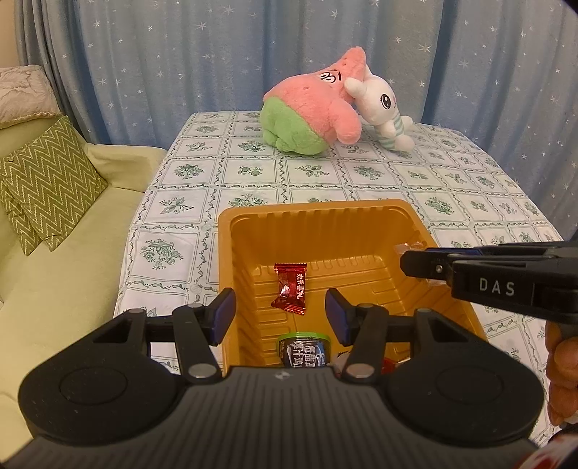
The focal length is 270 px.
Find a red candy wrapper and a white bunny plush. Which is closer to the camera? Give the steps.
Red candy wrapper: at (289, 300), depth ~ 25.9 cm
White bunny plush: at (374, 96), depth ~ 42.0 cm
Comparison: 25.9 < 42.0
Answer: red candy wrapper
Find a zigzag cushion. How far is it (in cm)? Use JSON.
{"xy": [55, 162], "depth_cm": 68.1}
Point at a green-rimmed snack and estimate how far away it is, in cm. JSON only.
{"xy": [298, 349], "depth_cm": 21.3}
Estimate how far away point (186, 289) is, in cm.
26.7
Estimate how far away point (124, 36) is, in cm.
65.9
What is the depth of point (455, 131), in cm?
66.3
